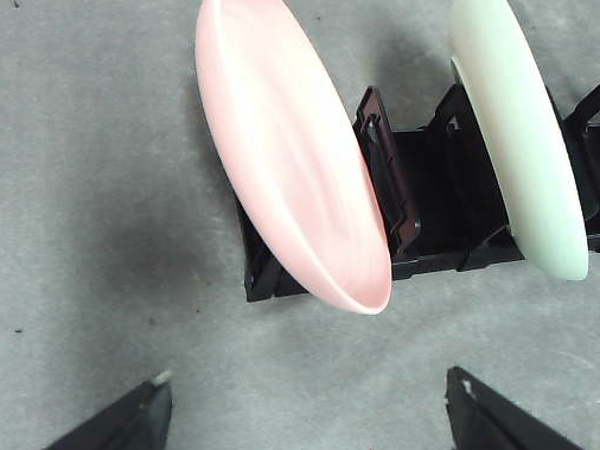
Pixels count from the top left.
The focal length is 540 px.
Q1. Is the gripper currently to the right of the pink plate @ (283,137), so that it must move left? True or false?
A1. True

Q2. What depth would a depth sensor at the camera report for the pink plate? Measure in mm. Just the number.
A2. 335

Q3. Going by the picture from the wrist, should the gripper shift up or shift down to point at the pink plate?
A3. up

